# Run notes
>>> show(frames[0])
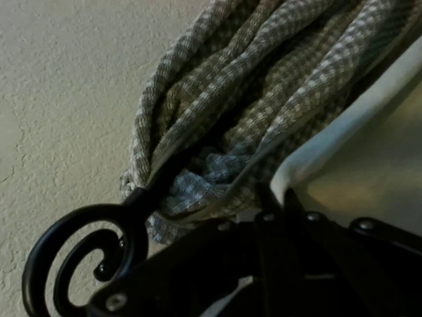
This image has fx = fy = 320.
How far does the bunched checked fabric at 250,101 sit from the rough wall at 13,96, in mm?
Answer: 208
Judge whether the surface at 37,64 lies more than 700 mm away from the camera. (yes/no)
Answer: no
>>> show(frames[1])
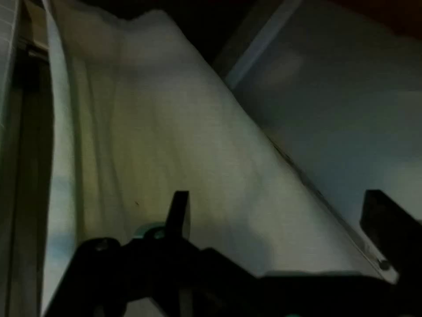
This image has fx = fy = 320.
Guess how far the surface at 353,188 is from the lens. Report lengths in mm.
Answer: 874
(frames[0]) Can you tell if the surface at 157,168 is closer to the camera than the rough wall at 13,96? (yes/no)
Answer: yes
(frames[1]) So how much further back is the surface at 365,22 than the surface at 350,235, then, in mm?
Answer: 236
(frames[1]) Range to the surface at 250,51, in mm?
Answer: 1511
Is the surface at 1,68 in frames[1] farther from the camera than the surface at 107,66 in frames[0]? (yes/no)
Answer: yes
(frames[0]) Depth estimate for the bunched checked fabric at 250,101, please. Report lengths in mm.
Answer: 253
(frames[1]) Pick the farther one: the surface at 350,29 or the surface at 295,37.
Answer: surface at 295,37
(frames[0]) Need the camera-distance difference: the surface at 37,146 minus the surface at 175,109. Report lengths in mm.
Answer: 57
